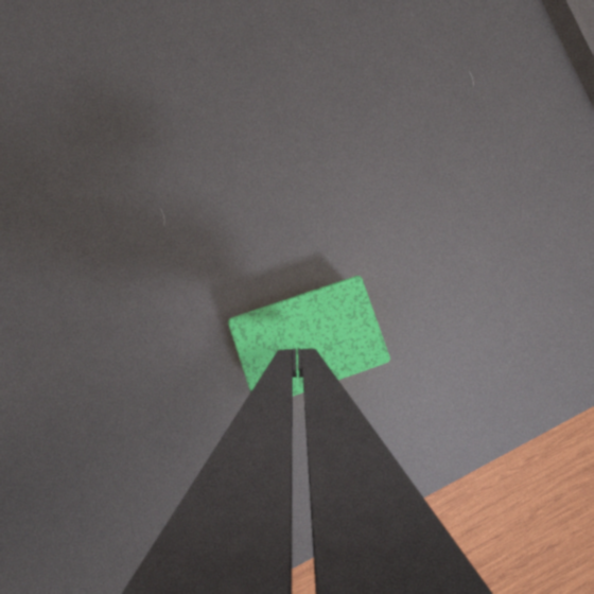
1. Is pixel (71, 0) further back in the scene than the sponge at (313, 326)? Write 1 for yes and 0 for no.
1
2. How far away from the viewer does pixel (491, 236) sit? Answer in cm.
Somewhere near 20.1 cm.
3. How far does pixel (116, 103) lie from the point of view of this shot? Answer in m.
Roughly 0.199 m from the viewpoint.
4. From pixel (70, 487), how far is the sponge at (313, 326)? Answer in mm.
Looks like 216 mm.
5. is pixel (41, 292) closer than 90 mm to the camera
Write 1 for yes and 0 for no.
0
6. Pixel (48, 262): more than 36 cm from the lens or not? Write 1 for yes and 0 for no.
0
